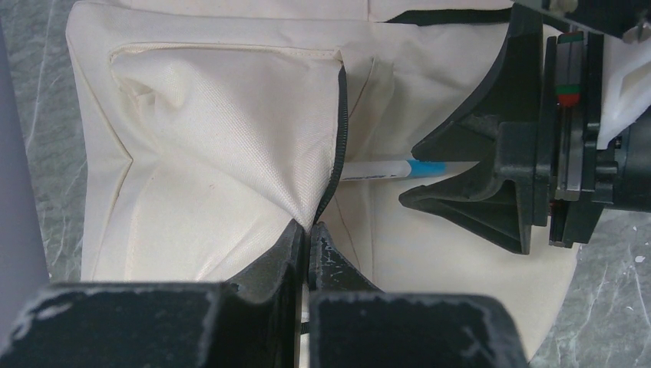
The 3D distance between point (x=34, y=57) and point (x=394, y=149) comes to 38.7 cm.
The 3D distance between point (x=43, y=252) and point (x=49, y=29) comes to 23.7 cm.
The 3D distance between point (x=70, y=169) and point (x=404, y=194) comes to 34.7 cm.
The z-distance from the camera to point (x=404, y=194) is 21.4 cm.
